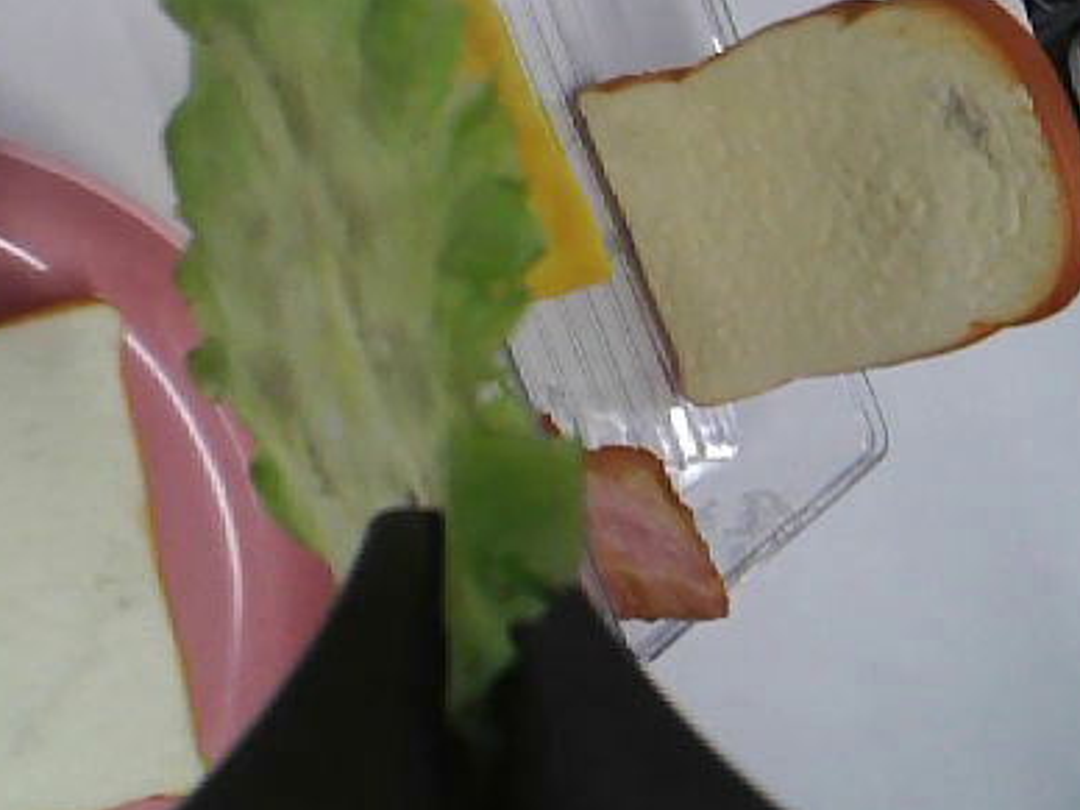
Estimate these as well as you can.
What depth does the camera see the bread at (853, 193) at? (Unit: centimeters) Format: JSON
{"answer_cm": 37.5}
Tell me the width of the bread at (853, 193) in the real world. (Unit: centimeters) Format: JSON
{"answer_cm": 13.1}
